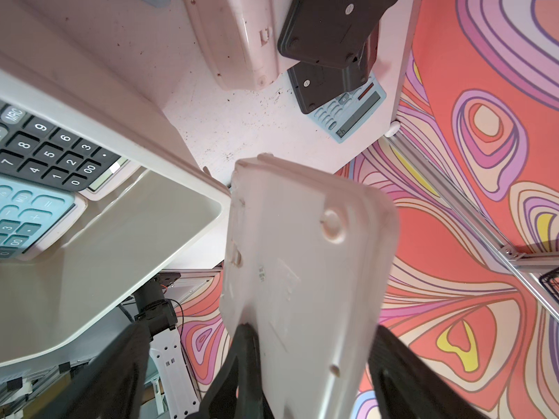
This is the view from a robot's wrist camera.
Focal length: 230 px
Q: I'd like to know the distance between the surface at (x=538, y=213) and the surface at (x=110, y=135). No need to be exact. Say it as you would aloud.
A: Seven hundred six millimetres
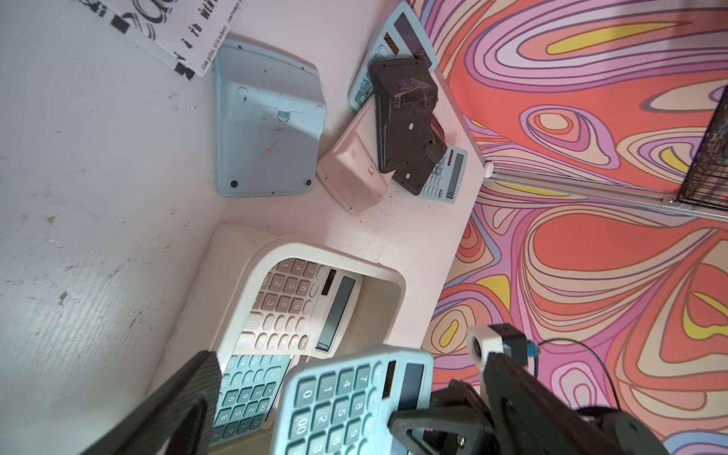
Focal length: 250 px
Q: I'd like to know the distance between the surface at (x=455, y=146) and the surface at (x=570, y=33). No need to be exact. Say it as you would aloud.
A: Two hundred eighty-one millimetres
